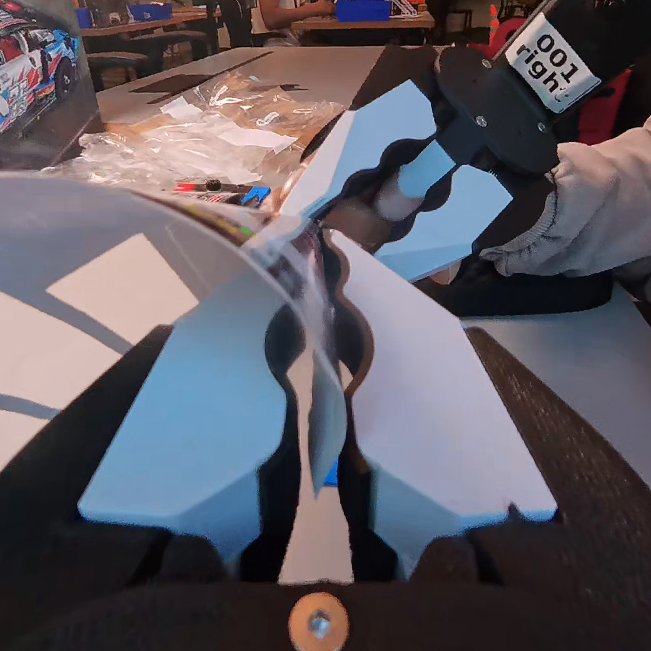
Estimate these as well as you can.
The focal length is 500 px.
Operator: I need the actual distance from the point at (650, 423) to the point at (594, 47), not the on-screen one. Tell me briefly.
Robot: Close to 19.4cm.
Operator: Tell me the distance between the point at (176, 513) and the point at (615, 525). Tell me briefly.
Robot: Somewhere around 5.5cm.
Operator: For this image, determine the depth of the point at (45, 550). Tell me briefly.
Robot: Maybe 6.3cm.
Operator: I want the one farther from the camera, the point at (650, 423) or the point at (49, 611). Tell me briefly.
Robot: The point at (650, 423) is the more distant one.
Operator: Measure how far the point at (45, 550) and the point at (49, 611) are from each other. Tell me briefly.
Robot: approx 0.8cm
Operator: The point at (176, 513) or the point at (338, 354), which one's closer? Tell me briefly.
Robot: Should be the point at (176, 513).
